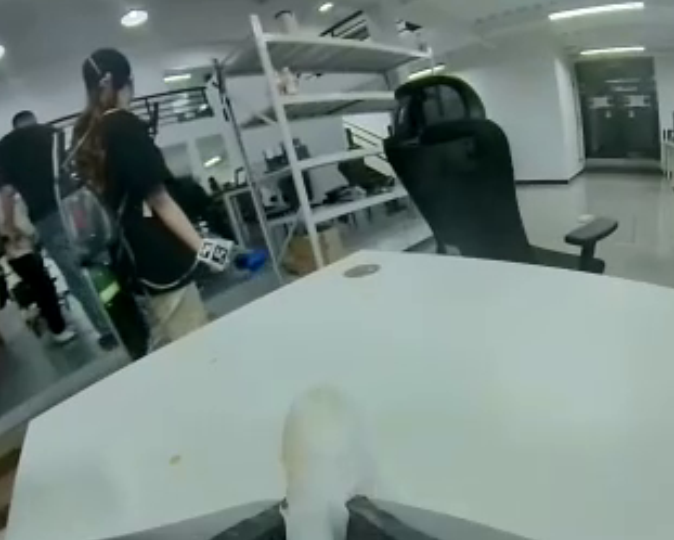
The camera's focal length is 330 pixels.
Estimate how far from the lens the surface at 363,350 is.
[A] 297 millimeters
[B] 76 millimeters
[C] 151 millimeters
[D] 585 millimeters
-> [A]
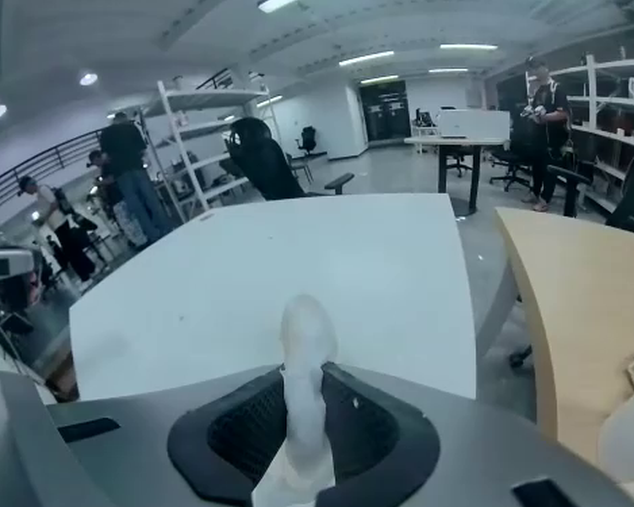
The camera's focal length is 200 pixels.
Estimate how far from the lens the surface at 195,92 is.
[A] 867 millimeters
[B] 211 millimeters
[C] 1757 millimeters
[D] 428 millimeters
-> [C]
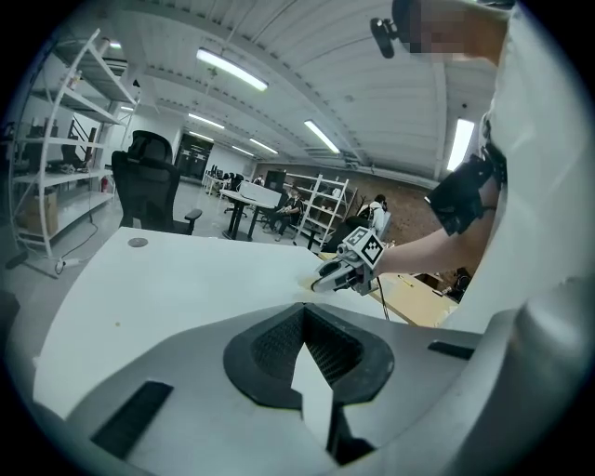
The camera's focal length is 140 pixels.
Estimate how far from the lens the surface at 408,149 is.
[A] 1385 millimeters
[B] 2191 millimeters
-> [B]
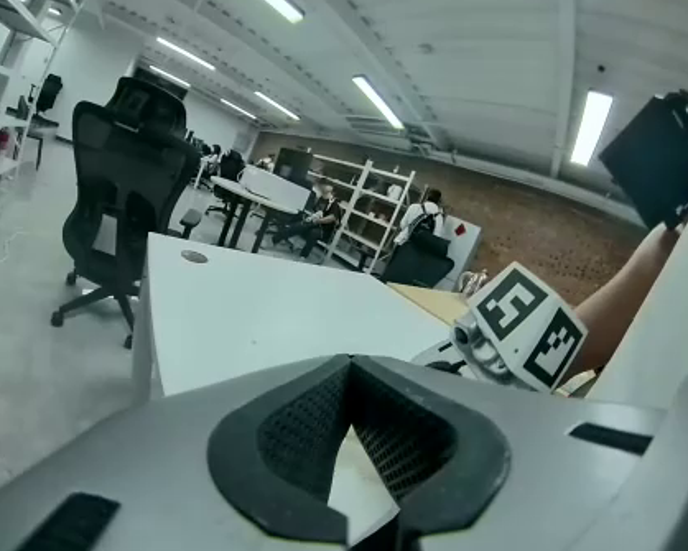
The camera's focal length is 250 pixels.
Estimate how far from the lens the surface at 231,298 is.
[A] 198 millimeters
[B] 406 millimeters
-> [B]
